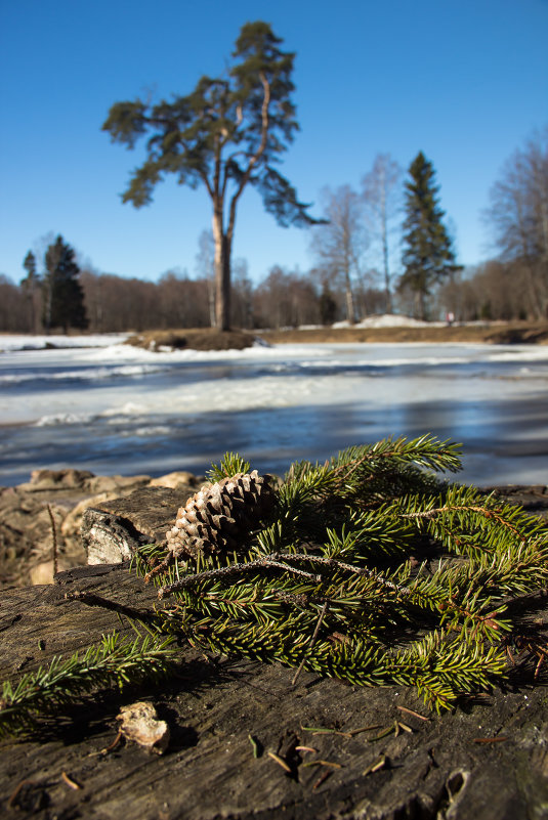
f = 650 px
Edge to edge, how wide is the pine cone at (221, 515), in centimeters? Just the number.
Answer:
4.0
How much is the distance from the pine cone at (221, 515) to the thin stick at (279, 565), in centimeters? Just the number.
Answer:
4.9
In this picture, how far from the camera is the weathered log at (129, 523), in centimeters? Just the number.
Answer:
49.2
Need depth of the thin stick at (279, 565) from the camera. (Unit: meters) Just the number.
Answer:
0.341
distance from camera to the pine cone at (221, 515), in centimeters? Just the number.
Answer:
37.1
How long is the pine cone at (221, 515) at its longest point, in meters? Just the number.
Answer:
0.068
